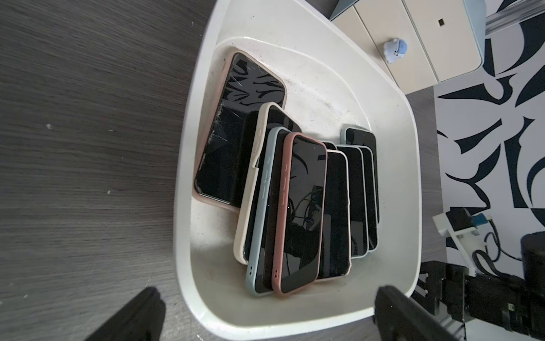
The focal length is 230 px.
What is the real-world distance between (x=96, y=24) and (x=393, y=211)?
1.361ft

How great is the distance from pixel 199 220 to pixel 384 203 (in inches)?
11.57

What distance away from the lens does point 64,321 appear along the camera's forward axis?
0.501 feet

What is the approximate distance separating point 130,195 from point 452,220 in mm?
433

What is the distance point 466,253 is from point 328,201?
0.227m

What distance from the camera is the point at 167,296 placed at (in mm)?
194

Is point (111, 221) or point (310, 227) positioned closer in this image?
point (111, 221)

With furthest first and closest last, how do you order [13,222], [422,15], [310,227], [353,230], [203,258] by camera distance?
[422,15] > [353,230] > [310,227] > [203,258] > [13,222]

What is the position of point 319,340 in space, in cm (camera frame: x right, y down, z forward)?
(6.1, 20.9, 29.9)

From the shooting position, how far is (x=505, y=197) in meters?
0.603

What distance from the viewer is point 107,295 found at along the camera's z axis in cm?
16.9

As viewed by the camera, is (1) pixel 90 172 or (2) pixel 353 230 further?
(2) pixel 353 230

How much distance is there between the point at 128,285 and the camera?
0.582ft

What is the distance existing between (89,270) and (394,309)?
19.8 cm

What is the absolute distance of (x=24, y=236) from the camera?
145 mm

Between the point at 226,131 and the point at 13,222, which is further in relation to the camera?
the point at 226,131

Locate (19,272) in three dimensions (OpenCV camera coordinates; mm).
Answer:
(-165, 62, 142)

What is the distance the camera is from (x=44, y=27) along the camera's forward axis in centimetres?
16.0

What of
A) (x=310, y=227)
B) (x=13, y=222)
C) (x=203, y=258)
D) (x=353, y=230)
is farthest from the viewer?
(x=353, y=230)

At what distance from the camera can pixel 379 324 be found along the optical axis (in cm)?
10.1

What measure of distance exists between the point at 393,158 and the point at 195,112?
34.5cm

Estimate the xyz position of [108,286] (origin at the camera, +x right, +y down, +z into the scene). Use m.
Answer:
(-0.126, 0.083, 0.170)

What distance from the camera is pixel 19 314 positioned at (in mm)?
140
